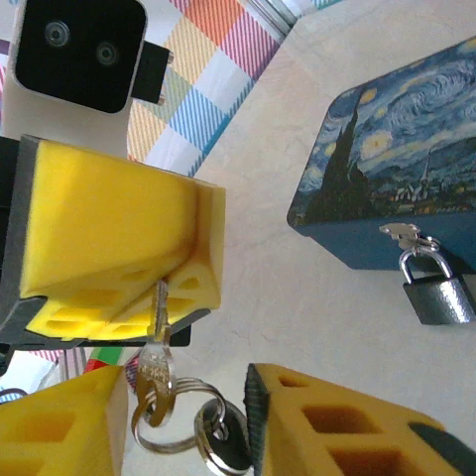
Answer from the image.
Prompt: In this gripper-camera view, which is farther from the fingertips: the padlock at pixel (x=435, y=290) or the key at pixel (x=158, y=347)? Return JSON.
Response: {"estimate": "padlock"}

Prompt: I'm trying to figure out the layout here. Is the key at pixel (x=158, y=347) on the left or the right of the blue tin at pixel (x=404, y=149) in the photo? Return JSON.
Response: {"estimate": "left"}

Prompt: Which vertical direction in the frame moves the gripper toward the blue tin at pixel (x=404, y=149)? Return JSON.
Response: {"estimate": "up"}

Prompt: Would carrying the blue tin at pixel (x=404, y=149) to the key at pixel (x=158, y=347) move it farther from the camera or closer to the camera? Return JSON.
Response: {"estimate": "closer"}

